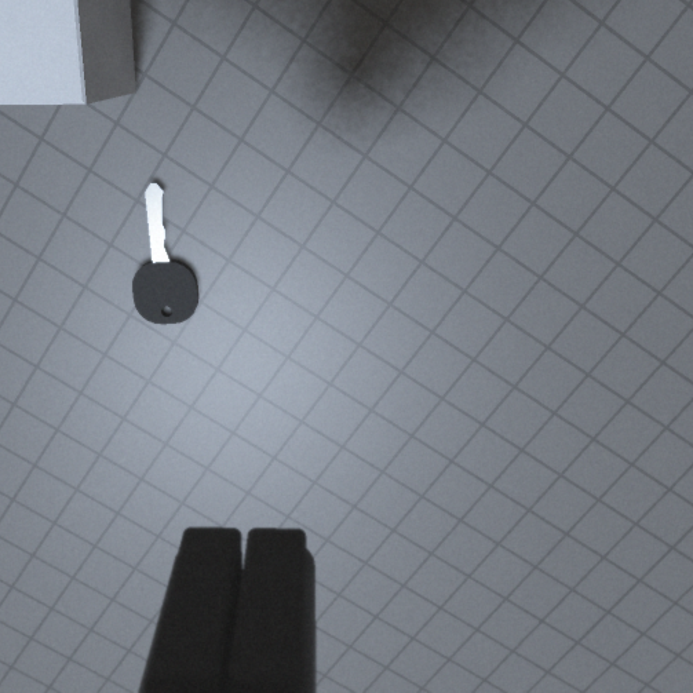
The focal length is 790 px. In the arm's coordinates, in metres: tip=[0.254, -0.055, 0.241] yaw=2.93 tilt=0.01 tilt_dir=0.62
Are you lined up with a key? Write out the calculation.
Key: at (163, 273)
Where the gripper would land: (287, 287)
Offset right in the picture ~ -0.044 m
Offset up in the picture ~ 0.006 m
Picture right, in the arm's axes = (cos(yaw), sin(yaw)) = (cos(2.93), sin(2.93)) = (-0.978, 0.210)
Picture up, in the arm's axes = (-sin(yaw), cos(yaw)) = (-0.210, -0.978)
Move = offset right * picture right + offset up * picture up = -0.044 * (-0.978, 0.210) + 0.006 * (-0.210, -0.978) = (0.042, -0.015) m
New position = tip + move = (0.254, -0.055) + (0.042, -0.015) = (0.296, -0.070) m
Distance to move = sqrt(0.042**2 + (-0.015)**2) = 0.045 m
Lined up (within 0.02 m)? 0.045 >= 0.02, so no
